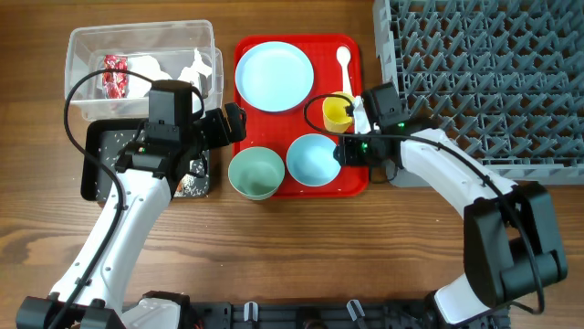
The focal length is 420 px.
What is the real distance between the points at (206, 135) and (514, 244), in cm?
46.6
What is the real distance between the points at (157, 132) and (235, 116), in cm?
15.5
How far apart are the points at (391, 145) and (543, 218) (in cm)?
24.3
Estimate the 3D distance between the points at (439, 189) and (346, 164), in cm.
24.9
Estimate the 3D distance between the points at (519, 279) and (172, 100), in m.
0.478
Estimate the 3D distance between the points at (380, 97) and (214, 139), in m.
0.287
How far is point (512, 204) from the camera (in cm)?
47.9
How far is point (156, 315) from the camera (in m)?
0.599
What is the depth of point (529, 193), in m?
0.456
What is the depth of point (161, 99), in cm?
57.2
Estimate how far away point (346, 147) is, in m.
0.794
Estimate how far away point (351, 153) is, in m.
0.797
